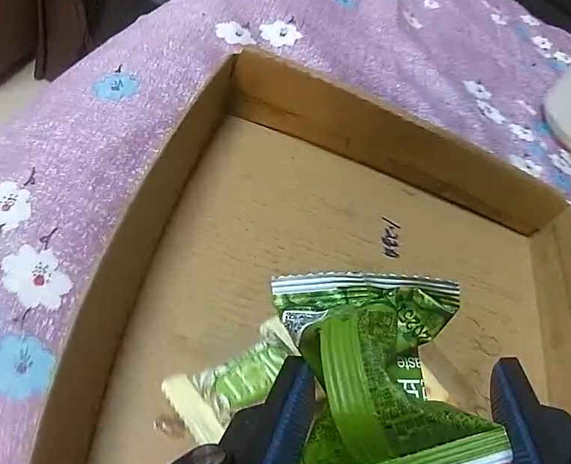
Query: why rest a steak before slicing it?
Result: so it keeps more of its juices
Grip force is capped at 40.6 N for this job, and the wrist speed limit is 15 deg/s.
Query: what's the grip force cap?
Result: 40.6 N
Query: Given the crumpled green snack packet located at column 377, row 378 and the open cardboard box located at column 399, row 137, return the one closer to the camera.
Result: the crumpled green snack packet
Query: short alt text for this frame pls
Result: Gripper reaching for green packets in a box
Query: What's the depth of the surface at column 428, row 0 in this frame? Roughly is fine. Say it as you would aloud.
Result: seventeen inches
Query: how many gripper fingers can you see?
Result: Two gripper fingers are visible.
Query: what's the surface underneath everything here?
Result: purple floral cloth
